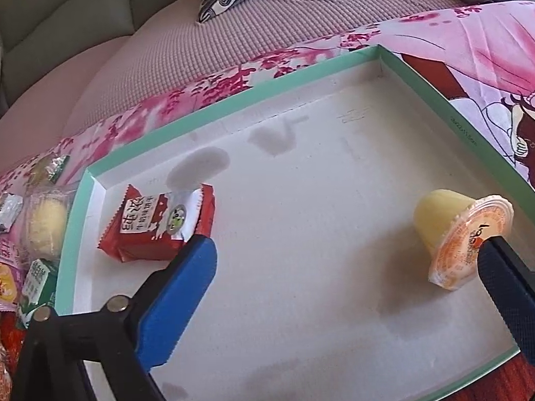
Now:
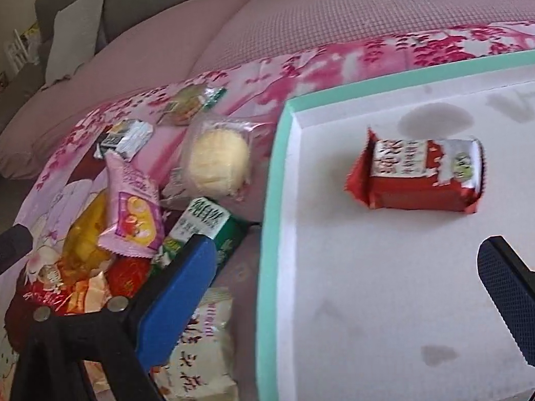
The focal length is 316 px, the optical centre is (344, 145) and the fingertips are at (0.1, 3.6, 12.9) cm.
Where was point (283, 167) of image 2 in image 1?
[81, 229]
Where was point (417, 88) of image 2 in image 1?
[185, 137]
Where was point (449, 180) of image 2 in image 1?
[162, 233]
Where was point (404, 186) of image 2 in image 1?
[136, 241]
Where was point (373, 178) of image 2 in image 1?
[121, 235]
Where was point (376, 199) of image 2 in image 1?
[125, 254]
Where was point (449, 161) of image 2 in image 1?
[168, 214]
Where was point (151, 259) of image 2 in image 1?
[15, 313]
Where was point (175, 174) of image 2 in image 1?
[22, 242]
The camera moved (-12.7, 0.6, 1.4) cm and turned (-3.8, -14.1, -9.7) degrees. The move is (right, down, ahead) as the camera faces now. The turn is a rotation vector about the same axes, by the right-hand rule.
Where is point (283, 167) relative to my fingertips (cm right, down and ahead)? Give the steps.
Same point in image 1: (81, 229)
Lens distortion: too large to triangulate
Estimated depth ≈ 21.5 cm
Right of the camera = (x - centre x) × depth / focal length = (283 - 344) × 21.5 / 316 = -4.2 cm
Down from the camera = (y - centre y) × depth / focal length = (167 - 145) × 21.5 / 316 = 1.5 cm
From the fingertips = (right, down, depth) - fingertips = (-4.2, 1.5, 21.5) - (0.1, 3.6, 12.9) = (-4.3, -2.1, 8.6) cm
Is that point where the fingertips would close? no
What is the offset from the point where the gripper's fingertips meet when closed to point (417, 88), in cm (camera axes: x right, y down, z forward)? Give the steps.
Same point in image 1: (185, 137)
Lens distortion: too large to triangulate
Estimated depth ≈ 24.9 cm
Right of the camera ≈ 5.9 cm
Down from the camera ≈ -4.6 cm
From the fingertips = (right, down, depth) - fingertips = (5.9, -4.6, 24.9) - (0.1, 3.6, 12.9) = (5.8, -8.2, 12.0) cm
Is that point where the fingertips would close? no
